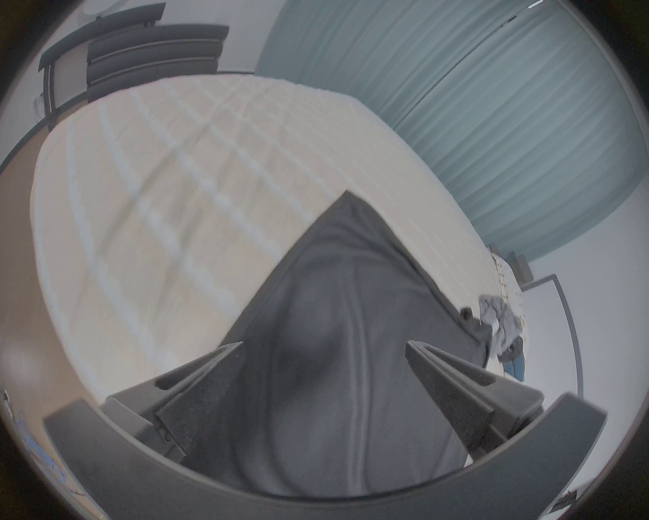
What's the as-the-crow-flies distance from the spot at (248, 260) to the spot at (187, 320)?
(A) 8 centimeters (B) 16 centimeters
(A)
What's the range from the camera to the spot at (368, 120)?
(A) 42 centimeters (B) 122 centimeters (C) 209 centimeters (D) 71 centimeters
(D)
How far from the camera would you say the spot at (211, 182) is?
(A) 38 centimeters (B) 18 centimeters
(B)
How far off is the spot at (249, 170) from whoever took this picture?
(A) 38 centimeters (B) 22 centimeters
(B)
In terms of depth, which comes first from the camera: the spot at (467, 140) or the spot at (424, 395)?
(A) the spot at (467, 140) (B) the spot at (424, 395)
(B)
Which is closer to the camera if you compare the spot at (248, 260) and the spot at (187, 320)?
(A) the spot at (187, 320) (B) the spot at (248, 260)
(A)
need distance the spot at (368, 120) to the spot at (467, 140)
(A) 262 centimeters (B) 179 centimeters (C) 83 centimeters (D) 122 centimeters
(C)
